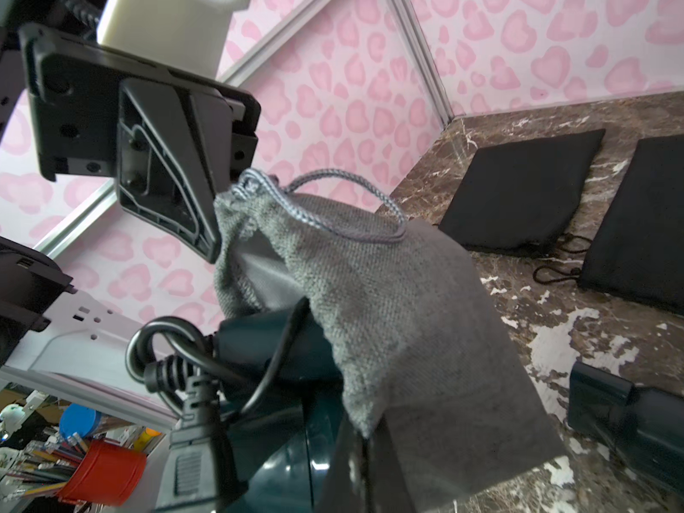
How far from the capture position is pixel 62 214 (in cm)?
52.9

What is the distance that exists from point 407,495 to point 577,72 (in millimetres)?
731

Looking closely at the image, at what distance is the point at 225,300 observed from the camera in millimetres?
130

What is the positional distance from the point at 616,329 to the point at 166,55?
1.426ft

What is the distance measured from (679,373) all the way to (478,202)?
325 millimetres

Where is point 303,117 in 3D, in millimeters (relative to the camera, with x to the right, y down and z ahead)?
(-85, -296, 667)

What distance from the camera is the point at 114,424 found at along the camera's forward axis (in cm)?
65.4

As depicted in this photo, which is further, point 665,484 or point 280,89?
point 280,89

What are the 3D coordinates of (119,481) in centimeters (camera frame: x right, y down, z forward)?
(-44.7, 42.5, 61.0)

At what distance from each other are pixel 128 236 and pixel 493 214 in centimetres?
67.1

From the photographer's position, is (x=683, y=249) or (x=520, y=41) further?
(x=520, y=41)

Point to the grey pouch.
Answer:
(397,311)

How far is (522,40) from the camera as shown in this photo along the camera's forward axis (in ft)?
1.803

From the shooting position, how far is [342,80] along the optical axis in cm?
68.3

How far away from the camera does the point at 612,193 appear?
0.370m

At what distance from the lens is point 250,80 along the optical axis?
0.600 metres

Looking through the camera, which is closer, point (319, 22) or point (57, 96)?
point (57, 96)

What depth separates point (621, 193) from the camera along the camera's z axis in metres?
0.353
